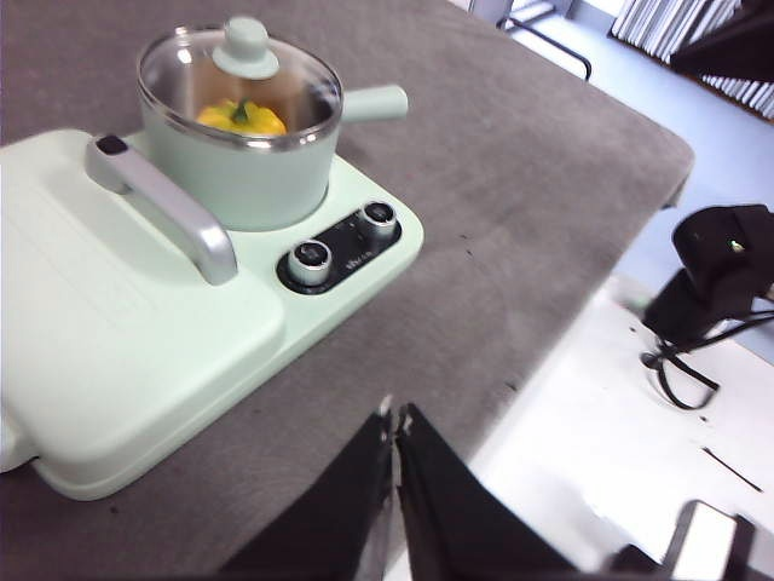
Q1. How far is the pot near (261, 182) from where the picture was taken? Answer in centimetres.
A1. 41.6 cm

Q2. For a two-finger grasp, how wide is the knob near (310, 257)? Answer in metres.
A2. 0.032 m

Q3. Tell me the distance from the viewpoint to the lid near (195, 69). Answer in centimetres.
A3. 45.2 cm

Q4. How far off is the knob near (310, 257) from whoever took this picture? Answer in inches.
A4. 16.8 in

